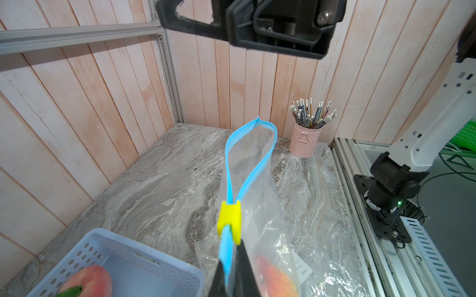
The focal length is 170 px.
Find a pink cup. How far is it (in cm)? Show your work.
Position in the image: (305, 137)
Edges: (300, 157), (307, 128)
Size in pixels = √((307 - 300)² + (157 - 128)²) = 30 px
Actual size ≈ 10.4 cm
Distance from the camera = focal length · actual size / size in pixels = 170 · 10.4 / 30 = 58.9 cm
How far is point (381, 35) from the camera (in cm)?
50.1
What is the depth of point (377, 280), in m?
0.330
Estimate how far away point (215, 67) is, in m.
0.661
